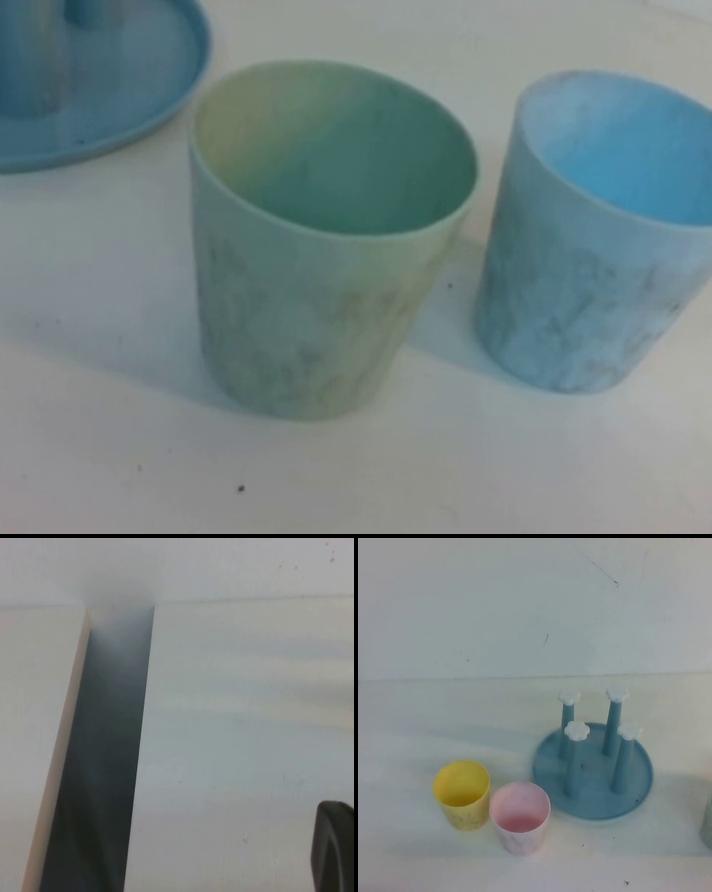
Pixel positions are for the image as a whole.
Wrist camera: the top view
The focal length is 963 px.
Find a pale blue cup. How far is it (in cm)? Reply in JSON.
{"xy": [618, 229], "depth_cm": 26.2}
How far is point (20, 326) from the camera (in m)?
0.30
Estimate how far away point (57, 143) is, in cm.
36.1
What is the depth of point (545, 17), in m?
0.53
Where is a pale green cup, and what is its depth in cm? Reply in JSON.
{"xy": [327, 238], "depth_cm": 22.7}
